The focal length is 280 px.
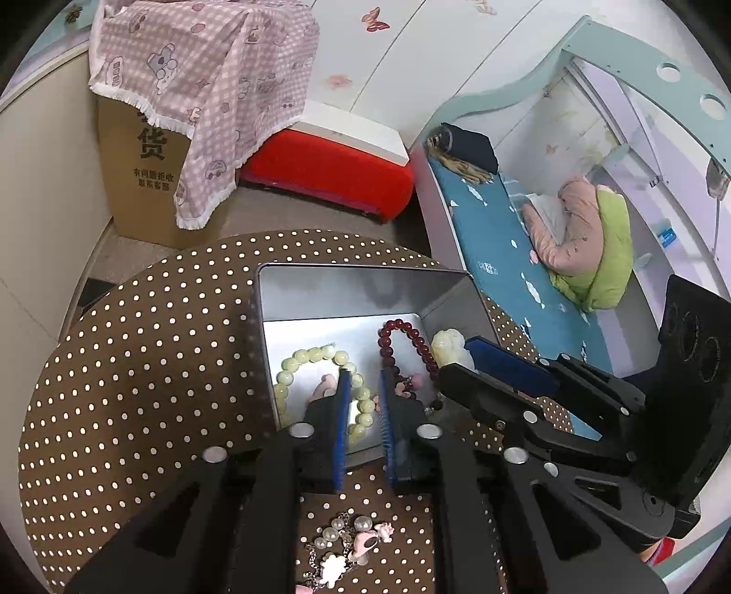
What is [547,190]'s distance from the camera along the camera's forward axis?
1529mm

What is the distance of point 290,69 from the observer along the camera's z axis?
0.678m

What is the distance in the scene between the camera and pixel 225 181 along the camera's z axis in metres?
0.597

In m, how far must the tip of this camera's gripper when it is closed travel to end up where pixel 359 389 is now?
0.053

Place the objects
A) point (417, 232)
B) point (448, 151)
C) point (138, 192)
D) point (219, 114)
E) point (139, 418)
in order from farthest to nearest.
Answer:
point (417, 232), point (448, 151), point (138, 192), point (219, 114), point (139, 418)

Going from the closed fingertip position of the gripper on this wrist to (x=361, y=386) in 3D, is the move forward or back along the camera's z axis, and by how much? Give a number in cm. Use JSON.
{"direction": "forward", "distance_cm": 5.1}

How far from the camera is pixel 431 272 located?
0.173m

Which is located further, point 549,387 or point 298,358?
point 298,358

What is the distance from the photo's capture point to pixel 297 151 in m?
0.987

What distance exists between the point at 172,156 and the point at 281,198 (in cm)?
66.9

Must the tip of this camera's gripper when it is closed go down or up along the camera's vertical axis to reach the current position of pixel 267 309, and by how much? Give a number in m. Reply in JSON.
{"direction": "up", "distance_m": 0.033}

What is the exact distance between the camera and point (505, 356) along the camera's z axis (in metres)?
0.143

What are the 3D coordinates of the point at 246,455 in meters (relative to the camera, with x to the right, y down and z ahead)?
(-0.035, 0.043, 0.068)

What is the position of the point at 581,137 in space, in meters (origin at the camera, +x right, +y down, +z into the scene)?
(1.326, -1.044, 1.125)

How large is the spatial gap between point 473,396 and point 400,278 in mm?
84

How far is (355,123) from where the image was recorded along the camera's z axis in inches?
43.36

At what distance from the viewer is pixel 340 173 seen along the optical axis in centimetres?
111.2

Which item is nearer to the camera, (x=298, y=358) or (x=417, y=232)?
(x=298, y=358)

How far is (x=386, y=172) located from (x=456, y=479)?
1.233 meters

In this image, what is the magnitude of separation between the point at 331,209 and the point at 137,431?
1.332 metres

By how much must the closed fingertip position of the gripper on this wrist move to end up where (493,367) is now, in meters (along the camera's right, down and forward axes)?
(0.072, 0.000, 0.016)

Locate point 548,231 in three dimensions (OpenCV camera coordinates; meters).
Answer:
(0.908, -0.373, 1.172)

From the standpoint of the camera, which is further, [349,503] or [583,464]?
[349,503]

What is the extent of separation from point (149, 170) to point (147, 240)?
33.4cm

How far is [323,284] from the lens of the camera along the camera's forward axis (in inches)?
6.09

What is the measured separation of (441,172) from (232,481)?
129.0 centimetres

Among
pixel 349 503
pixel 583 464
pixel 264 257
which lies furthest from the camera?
pixel 264 257
